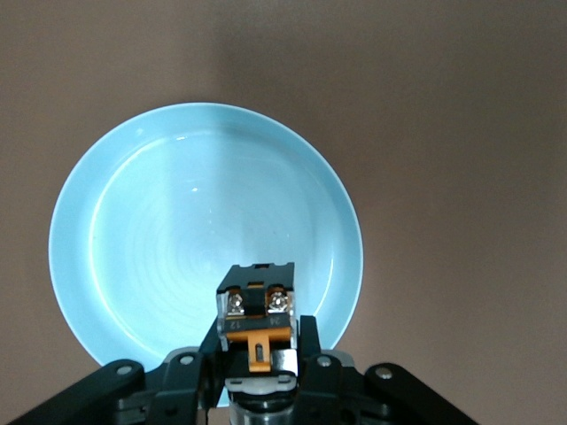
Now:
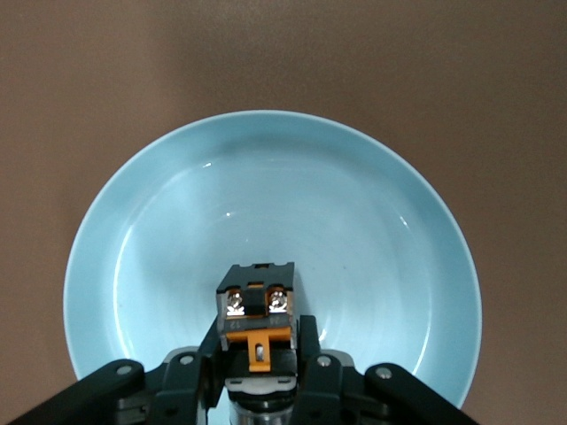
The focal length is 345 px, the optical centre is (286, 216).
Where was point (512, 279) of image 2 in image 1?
[394, 257]
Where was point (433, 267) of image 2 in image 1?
[338, 241]
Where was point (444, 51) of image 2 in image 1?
[370, 84]
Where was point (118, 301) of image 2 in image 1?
[92, 236]
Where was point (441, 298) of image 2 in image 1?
[341, 264]
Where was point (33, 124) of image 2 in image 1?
[35, 81]
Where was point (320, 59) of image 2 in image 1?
[278, 72]
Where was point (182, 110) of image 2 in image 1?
[165, 92]
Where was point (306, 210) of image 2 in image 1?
[252, 185]
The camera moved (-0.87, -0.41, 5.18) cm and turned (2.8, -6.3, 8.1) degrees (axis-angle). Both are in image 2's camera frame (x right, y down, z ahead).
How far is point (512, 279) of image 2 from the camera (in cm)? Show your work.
Same point in image 1: (394, 257)
Lens distortion: small
Corrected for the turn = (394, 257) rotated by (-2.8, 6.3, -8.1) degrees = (444, 257)
Parallax in x = 444 - 512 = -68 px
Pixels from centre = 444 - 286 = 158 px
Depth = (focal length * move right - pixels from centre * move ahead) / parallax = (345 * (-0.87) - 158 * 5.18) / (-68) = (-300.15 - 818.44) / (-68) = -1118.59 / (-68) = 16.4 cm
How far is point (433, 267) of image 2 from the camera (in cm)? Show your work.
Same point in image 1: (338, 241)
Lens distortion: small
Corrected for the turn = (338, 241) rotated by (-2.8, 6.3, -8.1) degrees = (382, 248)
Parallax in x = 382 - 433 = -51 px
Pixels from centre = 382 - 286 = 96 px
Depth = (focal length * move right - pixels from centre * move ahead) / parallax = (345 * (-0.87) - 96 * 5.18) / (-51) = (-300.15 - 497.28) / (-51) = -797.43 / (-51) = 15.6 cm
